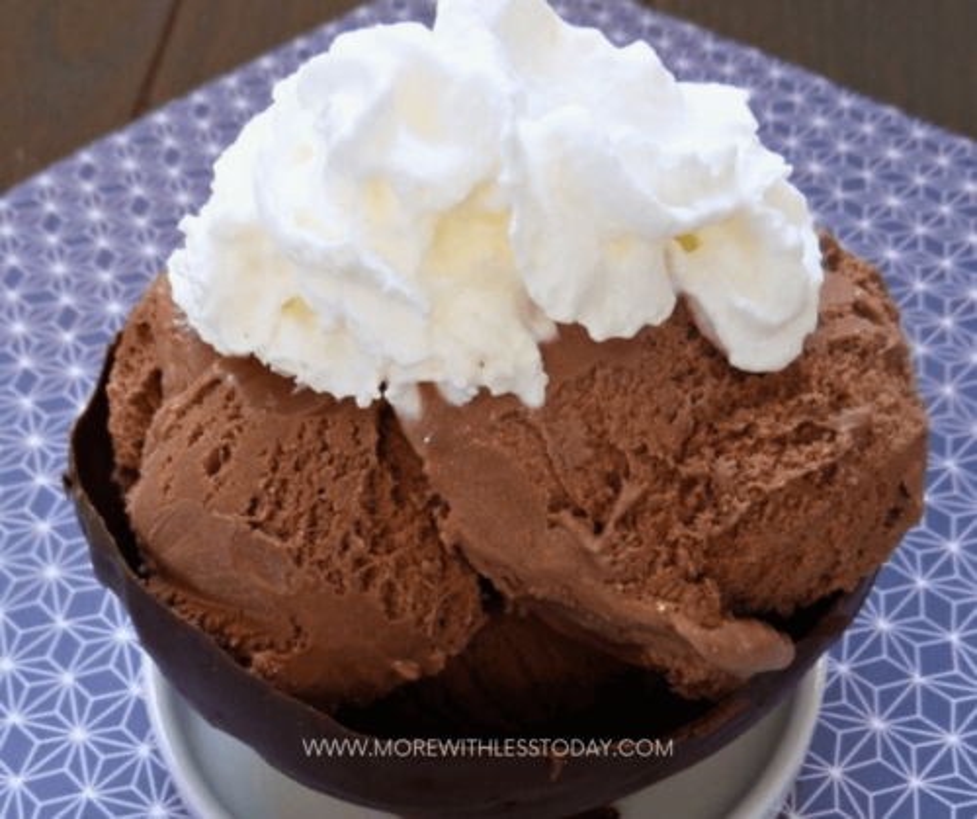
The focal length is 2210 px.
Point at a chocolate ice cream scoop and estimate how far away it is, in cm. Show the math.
Location: (688, 483)
Edge pixels: (450, 538), (923, 429)
Size in pixels = √((923 − 450)² + (538 − 429)²) = 485 px
Real size ≈ 6.0 cm
Depth = focal length × real size ÷ size in pixels = 2210 × 6.0 ÷ 485 = 27.3 cm
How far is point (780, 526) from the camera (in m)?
0.273
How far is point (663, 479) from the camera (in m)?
0.275
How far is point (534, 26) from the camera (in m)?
0.280
